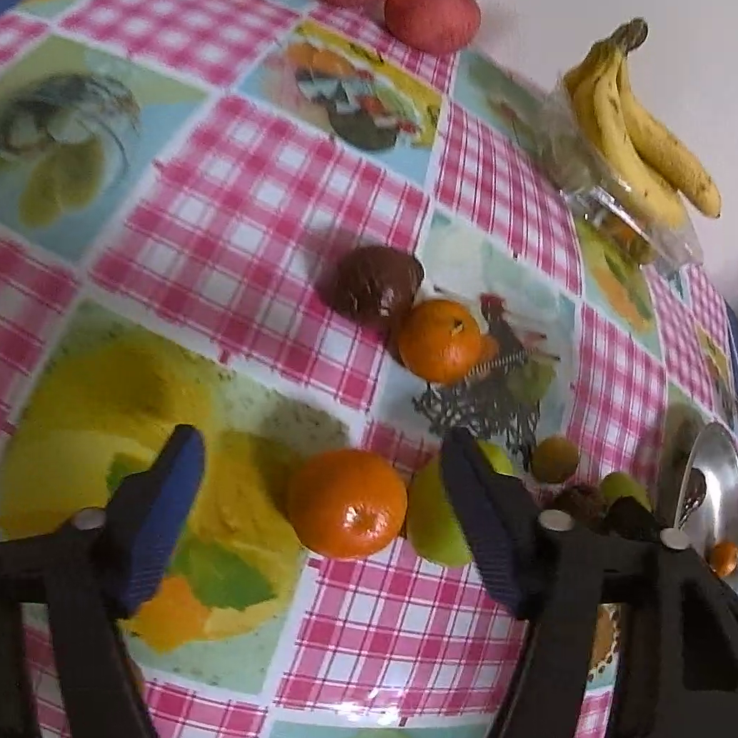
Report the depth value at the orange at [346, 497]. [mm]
124mm
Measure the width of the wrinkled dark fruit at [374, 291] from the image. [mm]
31mm
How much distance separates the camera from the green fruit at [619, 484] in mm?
185mm
